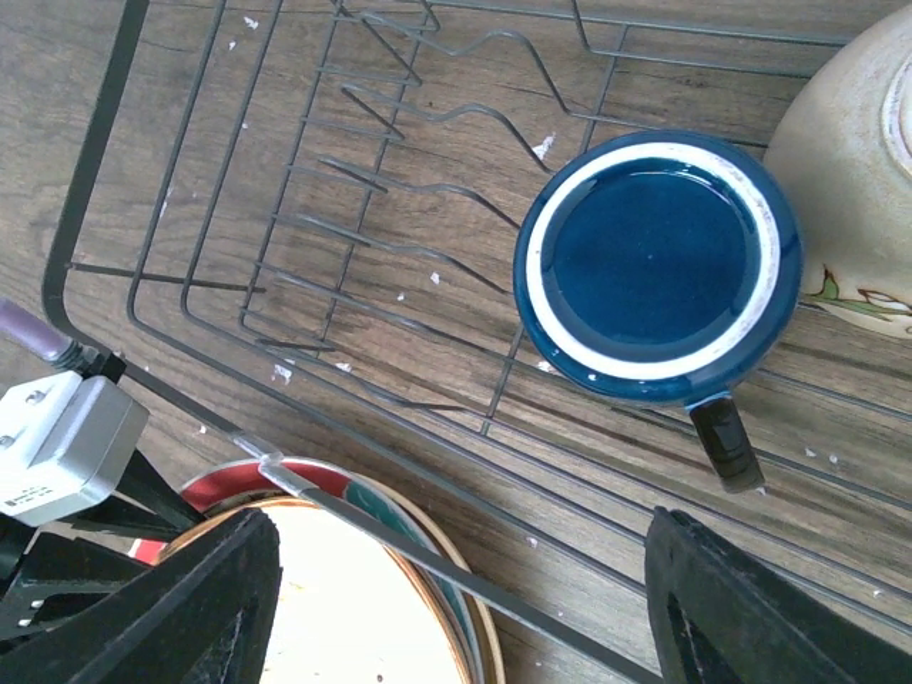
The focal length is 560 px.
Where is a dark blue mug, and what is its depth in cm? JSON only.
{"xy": [647, 264], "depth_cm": 16.1}
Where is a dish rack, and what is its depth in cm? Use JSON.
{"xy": [89, 157], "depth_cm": 25.2}
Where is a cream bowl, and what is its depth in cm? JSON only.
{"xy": [855, 141], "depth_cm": 16.0}
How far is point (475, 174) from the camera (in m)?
0.30
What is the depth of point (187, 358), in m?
0.37
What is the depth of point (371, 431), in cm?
31.3
